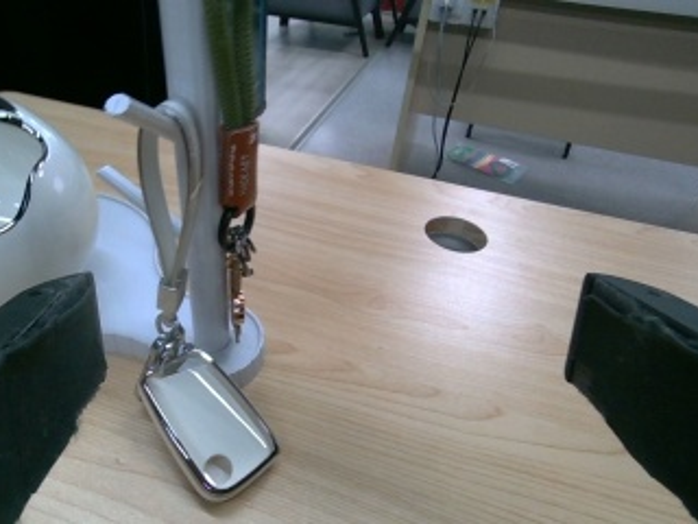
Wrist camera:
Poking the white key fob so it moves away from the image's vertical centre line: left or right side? right
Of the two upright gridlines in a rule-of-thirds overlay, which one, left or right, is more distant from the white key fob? right
